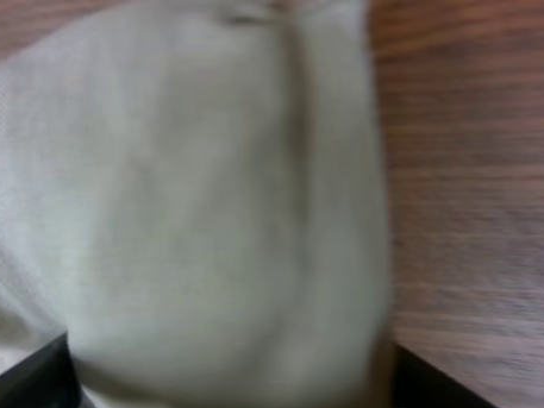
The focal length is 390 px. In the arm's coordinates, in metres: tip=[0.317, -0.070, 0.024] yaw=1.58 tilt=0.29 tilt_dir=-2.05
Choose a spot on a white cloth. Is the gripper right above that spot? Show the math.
White cloth: pixel (94, 202)
Spot straight below the gripper: (243, 327)
Error right in the picture ≈ -0.052 m
Error up in the picture ≈ 0.028 m
Picture right, in the arm's axes = (cos(yaw), sin(yaw)) = (cos(1.58), sin(1.58)) = (-0.009, 1.000)
Picture up, in the arm's axes = (-sin(yaw), cos(yaw)) = (-1.000, -0.009)
Move = error right · picture right + error up · picture up = -0.052 · (-0.009, 1.000) + 0.028 · (-1.000, -0.009) = (-0.028, -0.052) m
Target = tip + move = (0.317, -0.070) + (-0.028, -0.052) = (0.289, -0.122) m
Length of the move = √((-0.028)² + (-0.052)²) = 0.059 m
Lined up (within 0.02 m)? 0.059 ≥ 0.02, so no
